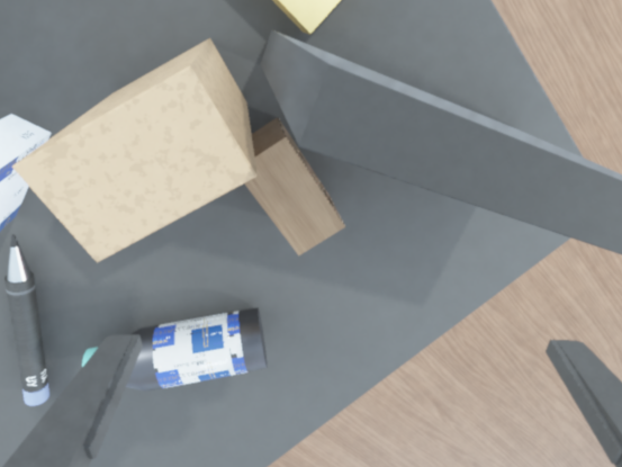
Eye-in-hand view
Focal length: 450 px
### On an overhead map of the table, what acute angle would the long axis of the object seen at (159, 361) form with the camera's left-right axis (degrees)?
6°

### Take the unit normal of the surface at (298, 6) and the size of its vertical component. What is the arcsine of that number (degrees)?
90°

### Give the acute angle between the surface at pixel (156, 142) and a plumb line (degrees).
90°

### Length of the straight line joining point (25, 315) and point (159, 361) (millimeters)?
101 mm

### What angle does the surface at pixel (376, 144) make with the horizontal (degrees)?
0°

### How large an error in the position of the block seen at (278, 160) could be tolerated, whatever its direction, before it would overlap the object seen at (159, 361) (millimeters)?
71 mm

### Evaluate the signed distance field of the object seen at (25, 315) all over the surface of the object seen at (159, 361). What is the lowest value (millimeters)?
36 mm

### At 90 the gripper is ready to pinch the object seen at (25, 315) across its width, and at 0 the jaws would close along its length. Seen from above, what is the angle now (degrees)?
83°

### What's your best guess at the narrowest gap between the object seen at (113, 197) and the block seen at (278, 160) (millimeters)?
20 mm

